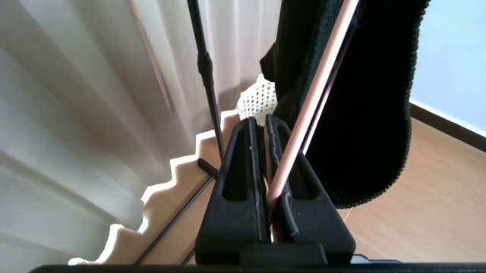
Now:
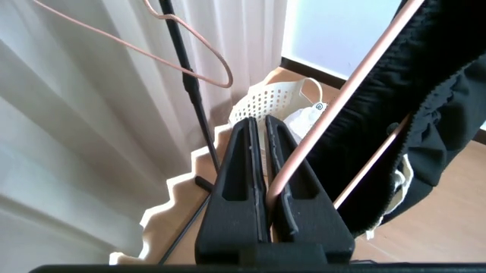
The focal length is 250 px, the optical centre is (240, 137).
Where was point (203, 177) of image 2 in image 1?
[206, 160]
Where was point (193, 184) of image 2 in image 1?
[195, 166]
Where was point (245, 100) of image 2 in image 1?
[254, 87]
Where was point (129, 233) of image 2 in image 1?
[130, 207]
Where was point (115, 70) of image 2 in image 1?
[129, 45]
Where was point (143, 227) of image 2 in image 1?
[144, 202]
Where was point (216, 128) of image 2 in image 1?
[222, 113]
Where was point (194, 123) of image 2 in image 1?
[203, 106]
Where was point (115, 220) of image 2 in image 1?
[118, 193]
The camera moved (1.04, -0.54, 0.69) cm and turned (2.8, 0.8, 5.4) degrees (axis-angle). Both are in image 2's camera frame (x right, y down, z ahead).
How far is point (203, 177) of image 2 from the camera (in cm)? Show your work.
In image 1: (206, 160)
Lens distortion: small
Corrected for the turn = (206, 160) rotated by (-2.8, -0.8, -5.4) degrees = (205, 176)
Shift in x = 205 - 203 = 2 px, too small to triangulate
Estimated depth ≈ 138.6 cm
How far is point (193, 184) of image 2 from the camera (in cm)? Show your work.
In image 1: (195, 166)
Lens distortion: small
Corrected for the turn = (195, 166) rotated by (-2.8, -0.8, -5.4) degrees = (195, 183)
Shift in x = 195 - 193 = 2 px, too small to triangulate
Estimated depth ≈ 136.9 cm
